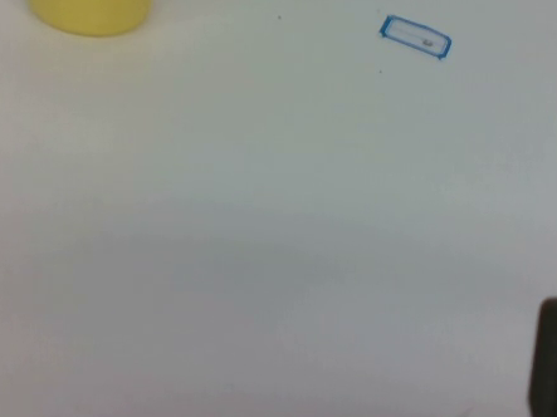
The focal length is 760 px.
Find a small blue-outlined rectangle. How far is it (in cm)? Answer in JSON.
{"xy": [421, 38], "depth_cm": 39.0}
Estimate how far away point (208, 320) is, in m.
0.249
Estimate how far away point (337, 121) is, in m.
0.332
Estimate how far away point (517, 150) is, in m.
0.345
